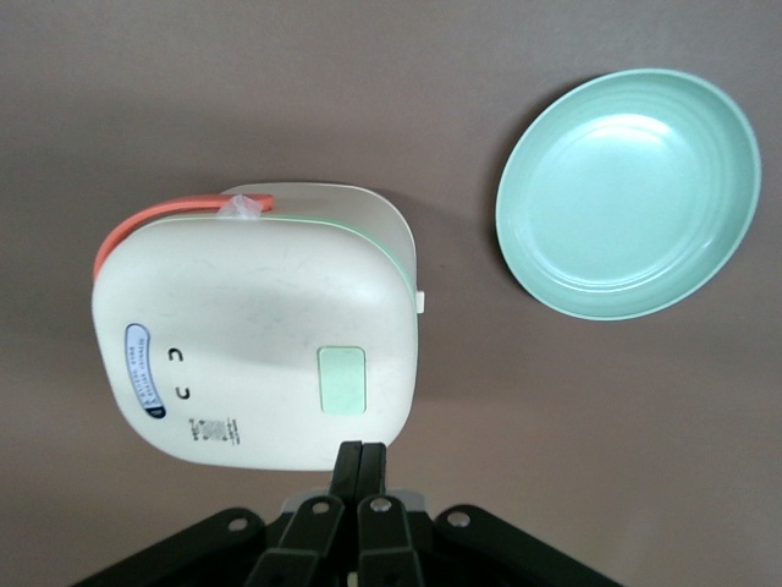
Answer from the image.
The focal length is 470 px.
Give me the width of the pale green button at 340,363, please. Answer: My estimate is 2.4 cm.
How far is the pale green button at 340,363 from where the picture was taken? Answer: The depth is 25.7 cm.
